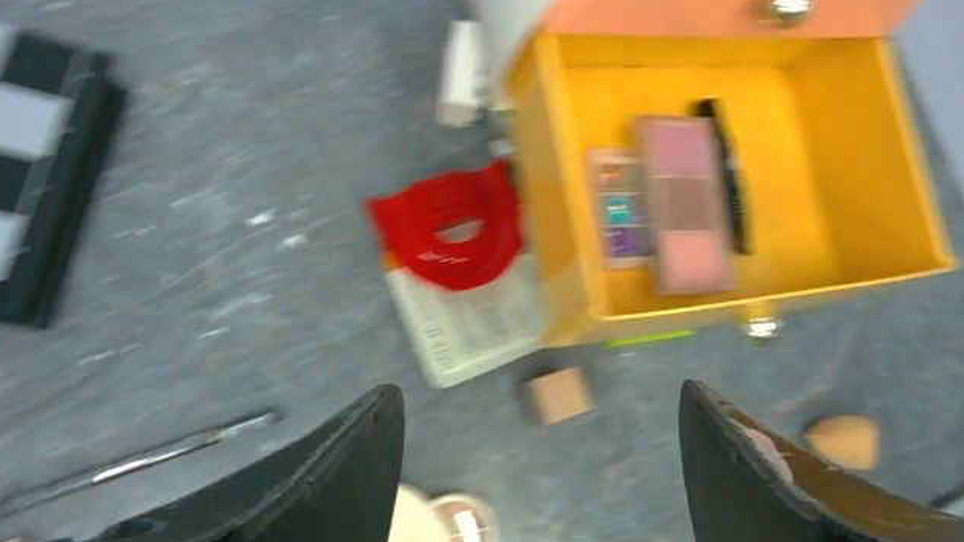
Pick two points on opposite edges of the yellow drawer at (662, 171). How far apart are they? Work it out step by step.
Actual size ≈ 22.7 cm
Endpoints: (523, 194), (915, 132)
Size in the image = √((915 − 523)² + (194 − 132)²) = 397 px
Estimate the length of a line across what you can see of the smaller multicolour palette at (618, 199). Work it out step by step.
Actual size ≈ 6.8 cm
Endpoints: (612, 150), (627, 265)
Size in the image = √((627 − 612)² + (265 − 150)²) = 116 px
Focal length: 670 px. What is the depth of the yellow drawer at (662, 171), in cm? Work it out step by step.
Distance = focal length × actual size / size in the image = 670 × 22.7 / 397 = 38.3 cm
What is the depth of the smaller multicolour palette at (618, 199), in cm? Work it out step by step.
Distance = focal length × actual size / size in the image = 670 × 6.8 / 116 = 39.3 cm
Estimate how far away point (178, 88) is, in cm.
41.7
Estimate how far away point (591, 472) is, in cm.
44.7
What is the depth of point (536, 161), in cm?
33.6
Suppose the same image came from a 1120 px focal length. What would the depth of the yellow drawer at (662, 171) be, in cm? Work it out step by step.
Distance = focal length × actual size / size in the image = 1120 × 22.7 / 397 = 64.0 cm
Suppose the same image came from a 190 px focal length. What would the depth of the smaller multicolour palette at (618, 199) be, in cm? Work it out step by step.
Distance = focal length × actual size / size in the image = 190 × 6.8 / 116 = 11.1 cm
